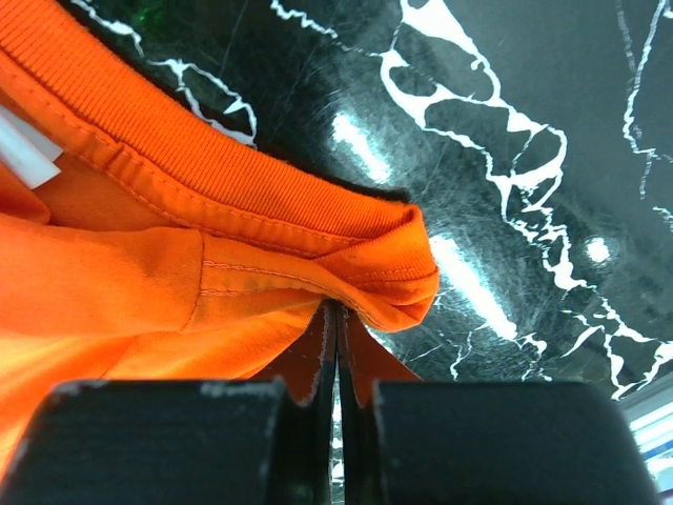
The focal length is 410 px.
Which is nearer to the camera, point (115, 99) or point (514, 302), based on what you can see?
point (115, 99)

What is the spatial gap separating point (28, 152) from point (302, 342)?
78 millimetres

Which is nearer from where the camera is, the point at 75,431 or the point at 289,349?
the point at 75,431

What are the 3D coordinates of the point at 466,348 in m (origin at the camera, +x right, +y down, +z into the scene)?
(0.057, 0.041, 0.186)

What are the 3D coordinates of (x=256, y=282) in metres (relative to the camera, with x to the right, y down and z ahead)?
(-0.025, 0.008, 0.123)

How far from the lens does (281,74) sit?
0.339ft

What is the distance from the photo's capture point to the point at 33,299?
0.331ft

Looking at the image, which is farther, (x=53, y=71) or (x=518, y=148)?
(x=518, y=148)

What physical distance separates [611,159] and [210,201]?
0.131m

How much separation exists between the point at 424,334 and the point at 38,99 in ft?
0.487

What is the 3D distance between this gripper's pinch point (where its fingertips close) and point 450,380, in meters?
0.087

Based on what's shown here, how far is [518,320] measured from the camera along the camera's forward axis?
0.592 ft

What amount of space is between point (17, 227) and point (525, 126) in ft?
0.456

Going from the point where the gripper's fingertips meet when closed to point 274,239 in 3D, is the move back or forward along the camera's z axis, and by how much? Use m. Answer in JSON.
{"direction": "back", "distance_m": 0.025}

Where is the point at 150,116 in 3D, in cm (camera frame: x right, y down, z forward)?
(-4.7, -3.5, 10.1)

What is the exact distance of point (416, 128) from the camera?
11.9 centimetres

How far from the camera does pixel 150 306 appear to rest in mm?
112

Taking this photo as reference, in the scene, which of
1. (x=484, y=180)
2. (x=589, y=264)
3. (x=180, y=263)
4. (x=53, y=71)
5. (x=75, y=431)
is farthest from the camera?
(x=589, y=264)

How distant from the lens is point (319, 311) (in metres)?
0.132

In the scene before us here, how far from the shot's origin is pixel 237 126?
0.357 ft

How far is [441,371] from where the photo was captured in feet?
0.632

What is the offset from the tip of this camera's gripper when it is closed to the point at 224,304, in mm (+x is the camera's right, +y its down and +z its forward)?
(-33, -5, -27)

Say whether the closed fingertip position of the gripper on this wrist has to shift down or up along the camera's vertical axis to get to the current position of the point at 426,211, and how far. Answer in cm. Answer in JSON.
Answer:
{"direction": "up", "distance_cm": 3.4}

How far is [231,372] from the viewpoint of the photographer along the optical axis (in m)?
0.151

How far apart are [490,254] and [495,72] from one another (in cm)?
6.6

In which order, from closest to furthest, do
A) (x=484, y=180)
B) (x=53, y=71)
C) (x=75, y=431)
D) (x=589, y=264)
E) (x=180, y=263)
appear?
(x=75, y=431) < (x=53, y=71) < (x=180, y=263) < (x=484, y=180) < (x=589, y=264)
